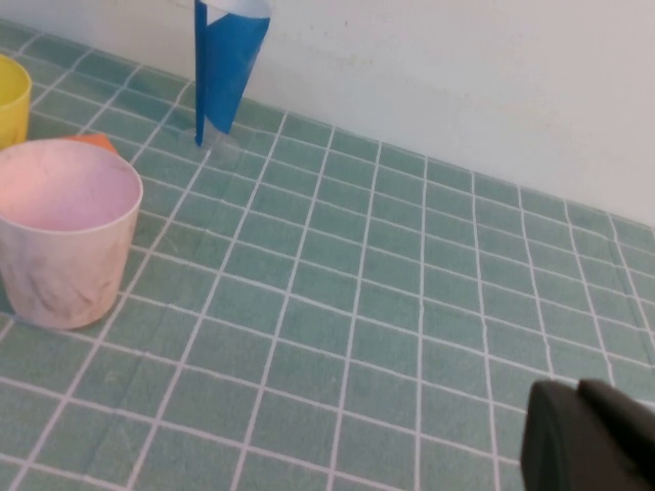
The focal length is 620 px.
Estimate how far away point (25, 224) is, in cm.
36.0
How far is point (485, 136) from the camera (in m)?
0.616
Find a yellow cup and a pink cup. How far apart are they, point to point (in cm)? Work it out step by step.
Yellow cup: at (16, 82), depth ≈ 40.0 cm
Pink cup: at (72, 194), depth ≈ 36.8 cm
Difference across the image ≈ 8.9 cm
Depth difference = 40.0 - 36.8 = 3.2 cm
Total distance = sqrt(difference across the image^2 + depth difference^2) = sqrt(8.9^2 + 3.2^2) = 9.5 cm
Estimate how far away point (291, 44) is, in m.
0.582
